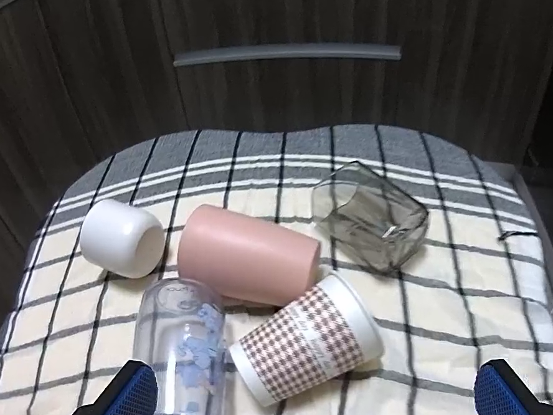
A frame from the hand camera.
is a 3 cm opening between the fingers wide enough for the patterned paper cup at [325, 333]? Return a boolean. False
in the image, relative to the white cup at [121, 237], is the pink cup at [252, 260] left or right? Right
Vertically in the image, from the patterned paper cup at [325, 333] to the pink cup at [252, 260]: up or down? Up
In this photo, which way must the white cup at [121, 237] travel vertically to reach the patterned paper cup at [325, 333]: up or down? Down
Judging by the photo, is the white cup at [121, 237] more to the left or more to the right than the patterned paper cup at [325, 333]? Left
